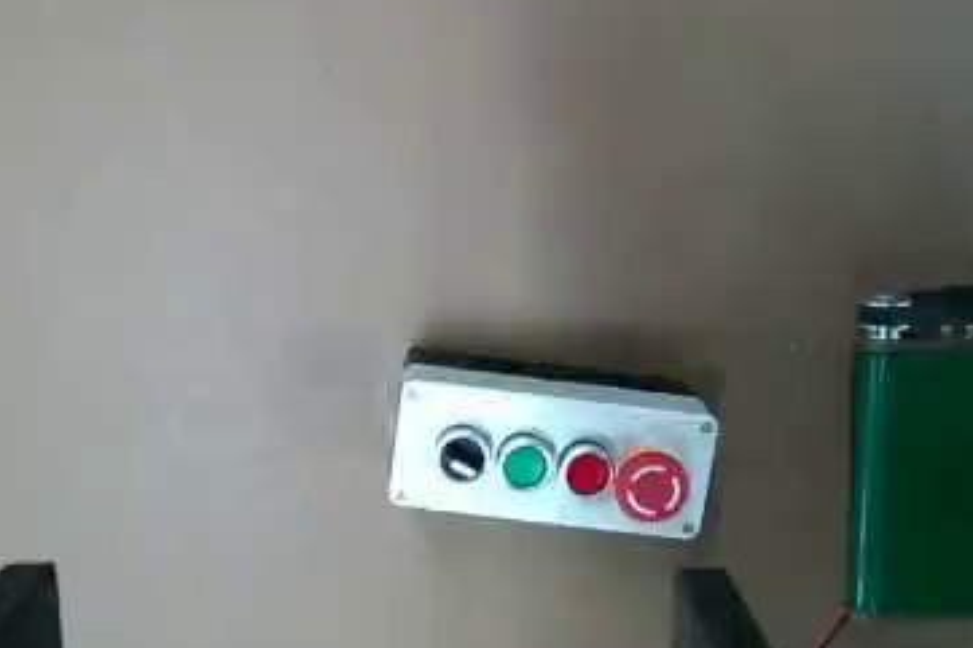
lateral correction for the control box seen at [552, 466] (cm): 6.7 to the right
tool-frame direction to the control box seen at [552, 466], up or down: down
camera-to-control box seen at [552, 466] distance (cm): 55.0
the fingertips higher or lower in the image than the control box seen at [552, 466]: lower
